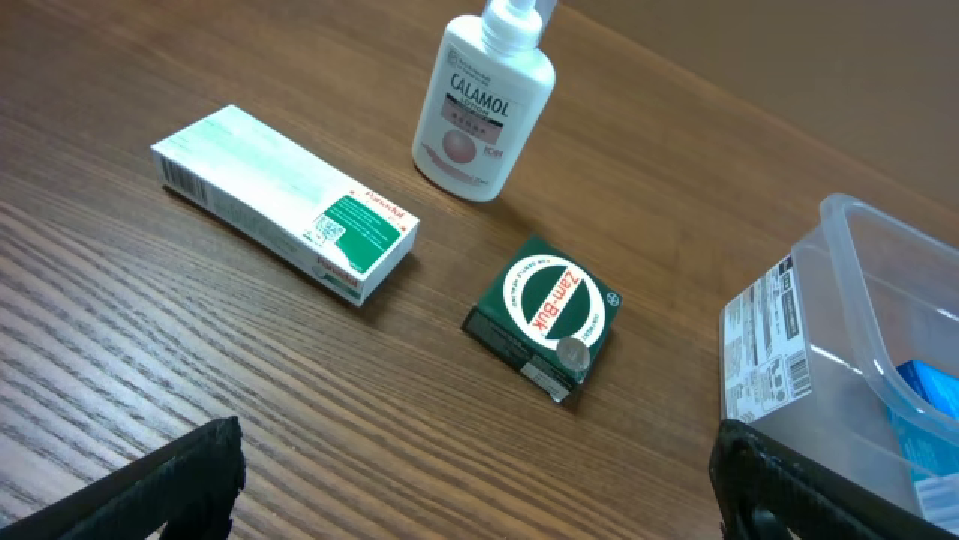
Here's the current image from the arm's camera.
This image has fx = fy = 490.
For a person standing where the camera is and facing the same way, which hand, right or left, is farther from the white-and-green carton near (231, 164)?
Answer:
Right
Which side of the frame should the arm head for if it wants to touch the white-and-green carton near (231, 164): left or right?
Answer:
Left
